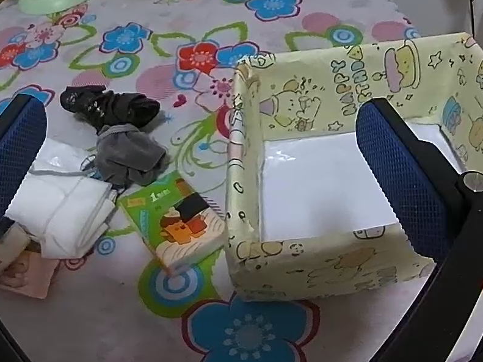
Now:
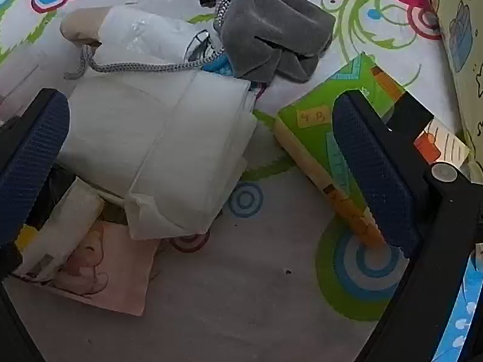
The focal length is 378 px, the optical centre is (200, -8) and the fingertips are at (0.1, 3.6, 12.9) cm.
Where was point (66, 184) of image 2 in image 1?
[9, 224]
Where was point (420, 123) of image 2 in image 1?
[198, 210]
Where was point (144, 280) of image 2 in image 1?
[47, 281]
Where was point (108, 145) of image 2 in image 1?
[33, 209]
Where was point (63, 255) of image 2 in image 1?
[7, 262]
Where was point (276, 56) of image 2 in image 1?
[123, 170]
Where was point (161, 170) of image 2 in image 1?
[58, 223]
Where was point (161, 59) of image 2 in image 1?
[66, 169]
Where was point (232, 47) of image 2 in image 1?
[98, 164]
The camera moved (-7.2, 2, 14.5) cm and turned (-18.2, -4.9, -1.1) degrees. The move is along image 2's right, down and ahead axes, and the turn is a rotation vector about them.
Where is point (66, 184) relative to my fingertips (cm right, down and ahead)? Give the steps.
Same point in image 1: (9, 224)
Lens distortion: too large to triangulate
Estimated depth ≈ 12.4 cm
Right of the camera ≈ -5.1 cm
Down from the camera ≈ 7.3 cm
From the fingertips = (right, down, depth) - fingertips = (-5.1, 7.3, 12.4) - (0.1, 3.6, 12.9) = (-5.2, 3.7, -0.5) cm
Would the fingertips close on that exact spot? no
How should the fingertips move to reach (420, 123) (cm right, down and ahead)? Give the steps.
Same point in image 1: (198, 210)
Lens distortion: too large to triangulate
Estimated depth ≈ 12.8 cm
Right of the camera ≈ 9.0 cm
Down from the camera ≈ 5.3 cm
From the fingertips = (right, down, depth) - fingertips = (9.0, 5.3, 12.8) - (0.1, 3.6, 12.9) = (8.9, 1.7, -0.1) cm
Would the fingertips close on that exact spot? no
